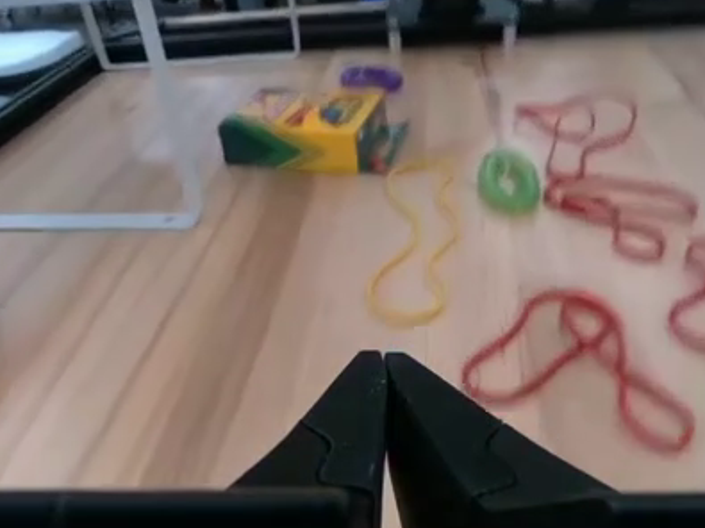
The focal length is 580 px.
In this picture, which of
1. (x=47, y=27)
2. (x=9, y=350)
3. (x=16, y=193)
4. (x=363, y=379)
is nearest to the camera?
(x=363, y=379)

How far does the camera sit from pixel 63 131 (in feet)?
1.57

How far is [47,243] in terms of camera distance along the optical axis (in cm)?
33.5

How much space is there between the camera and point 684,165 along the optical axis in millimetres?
346

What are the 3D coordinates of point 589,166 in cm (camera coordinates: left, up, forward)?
(-14.2, 5.8, 35.3)

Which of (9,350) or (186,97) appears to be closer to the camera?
(9,350)

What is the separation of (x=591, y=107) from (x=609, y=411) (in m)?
0.28

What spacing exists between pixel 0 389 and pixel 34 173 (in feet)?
0.74

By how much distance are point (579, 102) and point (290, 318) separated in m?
0.29

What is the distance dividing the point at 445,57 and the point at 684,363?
39.4 cm

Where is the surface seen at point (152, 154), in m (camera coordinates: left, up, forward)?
(0.148, 0.081, 0.423)

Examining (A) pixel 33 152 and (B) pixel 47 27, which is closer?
(A) pixel 33 152

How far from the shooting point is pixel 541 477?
0.200 ft

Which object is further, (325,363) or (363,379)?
(325,363)

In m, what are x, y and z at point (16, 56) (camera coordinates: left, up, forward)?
(0.921, 0.570, 1.560)

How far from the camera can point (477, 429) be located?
73 mm

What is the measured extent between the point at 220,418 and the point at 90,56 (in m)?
0.52

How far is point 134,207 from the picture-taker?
36.0cm

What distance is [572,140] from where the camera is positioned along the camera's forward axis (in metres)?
0.38

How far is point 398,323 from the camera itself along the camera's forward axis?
0.26m

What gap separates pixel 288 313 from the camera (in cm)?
26.7

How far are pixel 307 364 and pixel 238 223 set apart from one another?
0.406ft

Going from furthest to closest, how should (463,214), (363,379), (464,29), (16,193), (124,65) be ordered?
(124,65), (464,29), (16,193), (463,214), (363,379)
